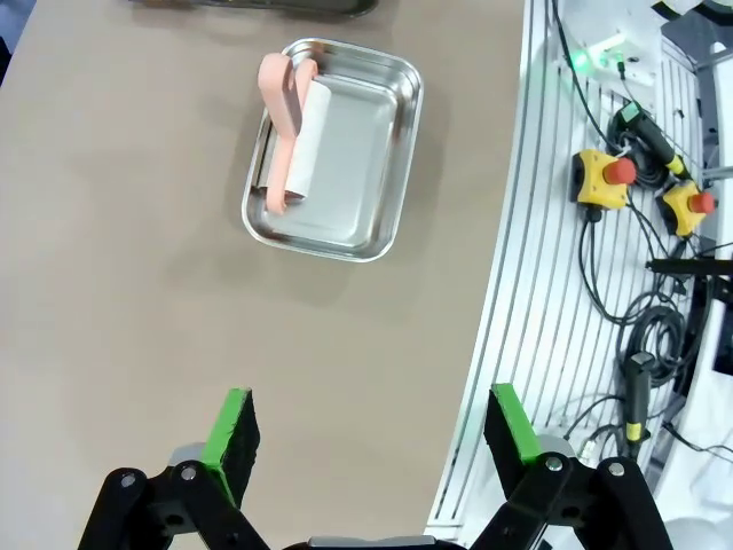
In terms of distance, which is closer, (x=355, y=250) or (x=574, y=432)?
(x=355, y=250)

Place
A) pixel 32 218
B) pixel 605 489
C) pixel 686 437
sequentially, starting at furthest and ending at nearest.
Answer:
pixel 686 437, pixel 32 218, pixel 605 489

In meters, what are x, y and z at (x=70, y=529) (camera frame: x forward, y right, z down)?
(0.357, -0.367, 0.309)

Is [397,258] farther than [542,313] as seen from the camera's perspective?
No

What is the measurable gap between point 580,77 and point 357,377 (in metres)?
0.601

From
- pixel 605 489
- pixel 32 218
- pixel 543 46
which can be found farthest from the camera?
pixel 543 46

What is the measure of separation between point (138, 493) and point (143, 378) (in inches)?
12.89

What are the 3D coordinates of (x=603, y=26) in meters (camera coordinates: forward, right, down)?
(0.503, 0.384, -0.411)

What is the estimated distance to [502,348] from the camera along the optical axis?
1.915ft

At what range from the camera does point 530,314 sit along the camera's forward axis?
0.589 meters

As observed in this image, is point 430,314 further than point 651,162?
No

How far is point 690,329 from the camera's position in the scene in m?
0.640

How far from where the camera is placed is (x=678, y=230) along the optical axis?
600 millimetres

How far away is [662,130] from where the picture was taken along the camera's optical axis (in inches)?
24.37

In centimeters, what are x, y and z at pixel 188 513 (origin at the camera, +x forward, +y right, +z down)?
(8.6, -4.4, 5.8)

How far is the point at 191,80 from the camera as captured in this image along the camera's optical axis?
0.353m

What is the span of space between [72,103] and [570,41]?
0.737 meters

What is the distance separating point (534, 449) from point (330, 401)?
318 mm

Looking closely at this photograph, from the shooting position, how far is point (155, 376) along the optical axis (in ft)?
1.208

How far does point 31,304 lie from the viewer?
33.9cm

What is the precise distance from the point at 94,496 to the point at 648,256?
0.909 meters

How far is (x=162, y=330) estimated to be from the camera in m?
0.367

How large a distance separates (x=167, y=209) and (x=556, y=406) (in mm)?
618
